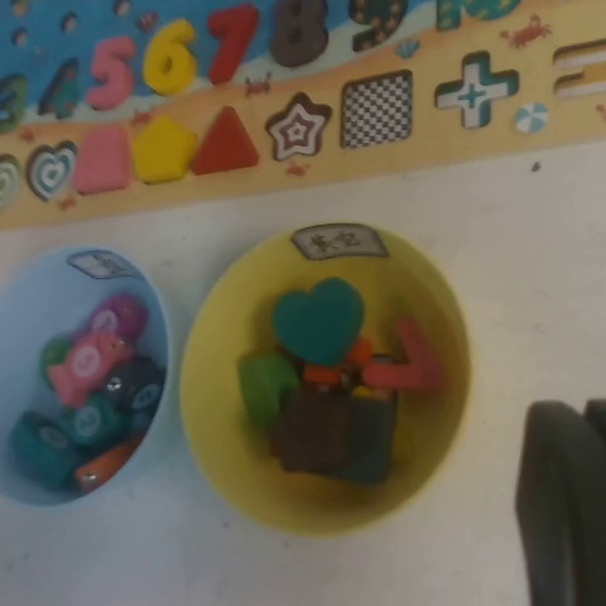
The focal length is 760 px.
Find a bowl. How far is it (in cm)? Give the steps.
Location: (398, 283)
Edge pixels: (325, 225), (325, 533)
Size in pixels = 533 - 225 = 308 px
Physical size ≈ 12.3 cm
Depth = focal length · physical size / size in pixels = 760 · 12.3 / 308 = 30.4 cm
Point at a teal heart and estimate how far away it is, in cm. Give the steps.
Location: (320, 322)
Edge pixels: (298, 356), (337, 278)
Size in pixels = √((337 - 298)² + (356 - 278)²) = 87 px
Physical size ≈ 3.7 cm
Depth = focal length · physical size / size in pixels = 760 · 3.7 / 87 = 32.3 cm
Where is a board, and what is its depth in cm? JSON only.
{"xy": [53, 112], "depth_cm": 46.6}
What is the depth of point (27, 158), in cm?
46.5
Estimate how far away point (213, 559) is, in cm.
35.4
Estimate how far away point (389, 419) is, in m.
0.307
